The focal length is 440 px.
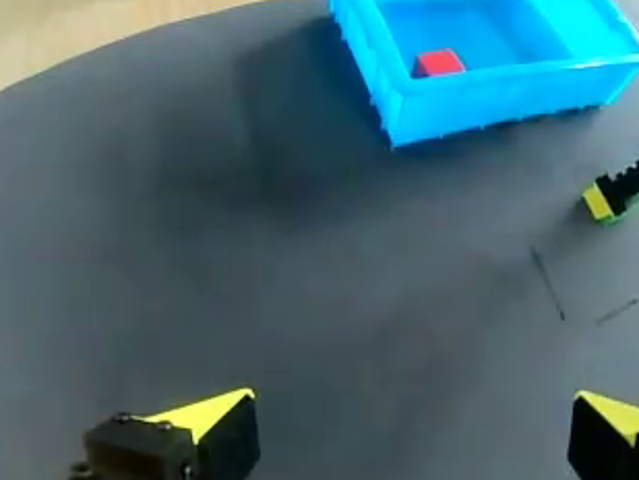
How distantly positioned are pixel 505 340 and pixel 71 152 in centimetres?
34.6

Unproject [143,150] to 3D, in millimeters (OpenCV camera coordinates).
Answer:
(-133, -65, 301)

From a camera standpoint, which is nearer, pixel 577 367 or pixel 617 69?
pixel 577 367

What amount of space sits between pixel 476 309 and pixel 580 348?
77 millimetres

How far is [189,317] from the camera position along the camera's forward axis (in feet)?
0.841

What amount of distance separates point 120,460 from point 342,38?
0.343 m

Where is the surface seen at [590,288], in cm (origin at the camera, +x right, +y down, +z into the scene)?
(18.0, 3.4, 25.1)

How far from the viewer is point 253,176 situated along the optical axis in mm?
290

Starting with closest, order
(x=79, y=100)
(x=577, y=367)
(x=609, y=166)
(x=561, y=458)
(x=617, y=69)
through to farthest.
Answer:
(x=561, y=458) → (x=577, y=367) → (x=617, y=69) → (x=609, y=166) → (x=79, y=100)

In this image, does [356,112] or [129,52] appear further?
[129,52]

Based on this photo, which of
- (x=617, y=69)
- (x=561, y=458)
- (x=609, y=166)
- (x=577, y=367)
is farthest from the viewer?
(x=609, y=166)

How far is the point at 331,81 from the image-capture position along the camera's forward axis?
1.046 ft

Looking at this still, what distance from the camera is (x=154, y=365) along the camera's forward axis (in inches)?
9.67

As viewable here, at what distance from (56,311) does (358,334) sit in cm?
20.6

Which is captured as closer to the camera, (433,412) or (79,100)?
(433,412)

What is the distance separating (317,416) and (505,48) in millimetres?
327

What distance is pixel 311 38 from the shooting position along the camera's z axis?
1.107ft

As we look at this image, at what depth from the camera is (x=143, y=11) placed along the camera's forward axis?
135.5 cm

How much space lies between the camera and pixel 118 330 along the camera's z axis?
254 mm

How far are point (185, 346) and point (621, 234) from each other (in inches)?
12.24

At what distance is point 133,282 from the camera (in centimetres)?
26.5

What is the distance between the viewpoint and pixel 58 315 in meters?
0.257

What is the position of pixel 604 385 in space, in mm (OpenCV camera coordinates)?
(181, 98, 228)
